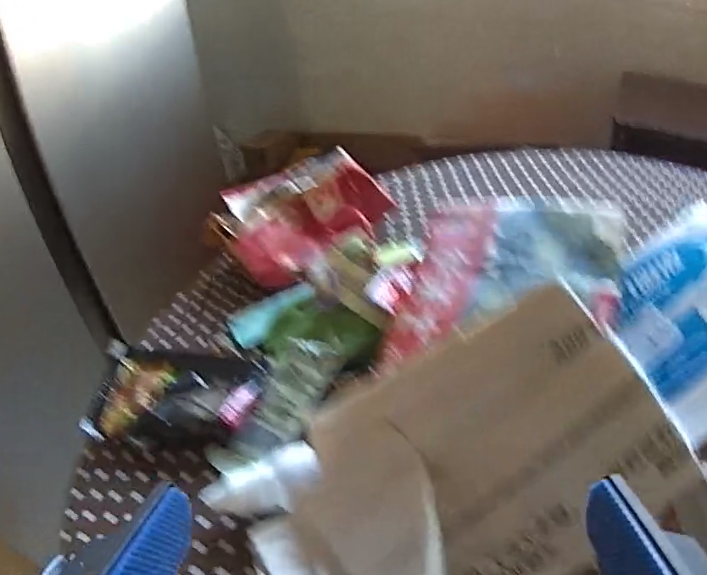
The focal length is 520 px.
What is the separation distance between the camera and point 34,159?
2.466ft

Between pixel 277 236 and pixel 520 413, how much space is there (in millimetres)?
209

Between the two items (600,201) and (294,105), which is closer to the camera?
(600,201)

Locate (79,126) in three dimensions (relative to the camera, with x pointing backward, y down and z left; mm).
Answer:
(-812, -296, 489)

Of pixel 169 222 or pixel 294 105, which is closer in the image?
pixel 169 222

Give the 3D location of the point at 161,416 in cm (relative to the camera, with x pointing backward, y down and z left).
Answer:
(-22.3, 5.7, 8.9)

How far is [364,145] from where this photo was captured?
1.421 metres

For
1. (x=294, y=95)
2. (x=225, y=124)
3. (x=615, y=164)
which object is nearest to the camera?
(x=615, y=164)

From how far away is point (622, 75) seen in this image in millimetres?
981

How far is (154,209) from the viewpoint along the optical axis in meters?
1.021

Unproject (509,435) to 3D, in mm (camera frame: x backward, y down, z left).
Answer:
(-149, 44, -47)

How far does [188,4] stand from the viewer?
1390mm

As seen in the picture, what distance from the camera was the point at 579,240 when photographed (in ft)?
0.725

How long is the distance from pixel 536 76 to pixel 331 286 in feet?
3.480

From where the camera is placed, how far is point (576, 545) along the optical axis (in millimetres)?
133

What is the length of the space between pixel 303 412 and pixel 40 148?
31.16 inches

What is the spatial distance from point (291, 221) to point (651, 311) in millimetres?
220

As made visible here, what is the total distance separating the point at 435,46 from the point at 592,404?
1.207m

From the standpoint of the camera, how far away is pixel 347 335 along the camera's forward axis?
243 mm

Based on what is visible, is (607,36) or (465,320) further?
(607,36)

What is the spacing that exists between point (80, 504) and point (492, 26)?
1201mm

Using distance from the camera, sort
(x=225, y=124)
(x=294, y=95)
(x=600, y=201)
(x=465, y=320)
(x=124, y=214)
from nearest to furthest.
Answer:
1. (x=465, y=320)
2. (x=600, y=201)
3. (x=124, y=214)
4. (x=294, y=95)
5. (x=225, y=124)

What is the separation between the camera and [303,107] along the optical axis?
4.746 ft
